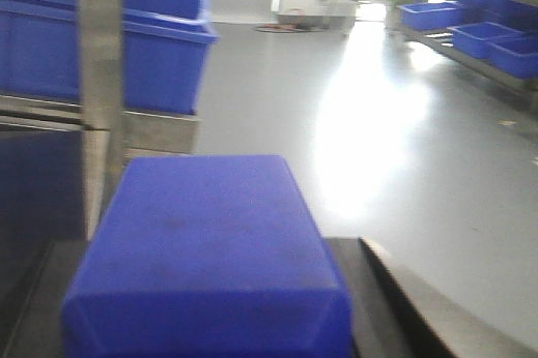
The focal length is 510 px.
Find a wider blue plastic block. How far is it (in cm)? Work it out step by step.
Location: (200, 296)
Edges: (74, 277), (340, 277)
Size in the image = 340 - 74 = 266 px
Physical size ≈ 4.0 cm
Depth = focal length · physical size / size in the image = 510 · 4.0 / 266 = 7.7 cm
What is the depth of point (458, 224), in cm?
189.1
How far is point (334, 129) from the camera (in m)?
2.67
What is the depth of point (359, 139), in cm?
257.0
